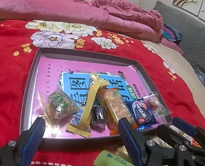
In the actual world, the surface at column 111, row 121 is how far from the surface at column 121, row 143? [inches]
1.8
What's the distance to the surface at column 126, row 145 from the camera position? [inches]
3.6
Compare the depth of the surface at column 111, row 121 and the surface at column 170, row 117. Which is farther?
surface at column 170, row 117
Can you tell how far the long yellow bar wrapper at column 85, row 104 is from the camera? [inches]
7.2
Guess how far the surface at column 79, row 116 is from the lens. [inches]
6.8
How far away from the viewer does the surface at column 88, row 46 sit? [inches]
14.4
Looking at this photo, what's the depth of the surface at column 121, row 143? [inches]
7.3
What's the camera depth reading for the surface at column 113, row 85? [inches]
11.4
